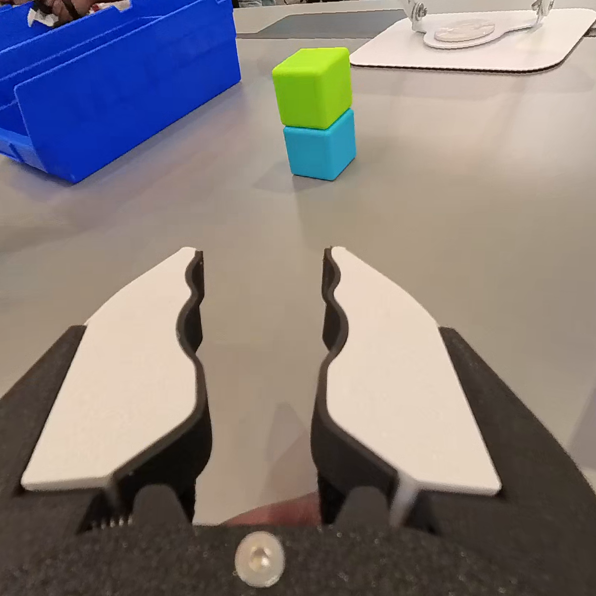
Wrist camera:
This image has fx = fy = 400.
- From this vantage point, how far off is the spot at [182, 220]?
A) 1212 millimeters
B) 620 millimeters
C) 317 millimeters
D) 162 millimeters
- C
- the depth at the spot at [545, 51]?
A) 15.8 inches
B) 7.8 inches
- A
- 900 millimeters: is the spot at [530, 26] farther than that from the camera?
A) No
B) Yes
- A
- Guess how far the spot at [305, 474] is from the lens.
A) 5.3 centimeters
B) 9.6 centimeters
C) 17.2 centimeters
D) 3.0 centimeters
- C
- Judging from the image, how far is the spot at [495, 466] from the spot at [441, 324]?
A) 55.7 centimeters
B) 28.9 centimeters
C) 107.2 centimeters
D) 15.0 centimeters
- D
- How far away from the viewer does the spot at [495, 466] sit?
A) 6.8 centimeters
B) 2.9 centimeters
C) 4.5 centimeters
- A
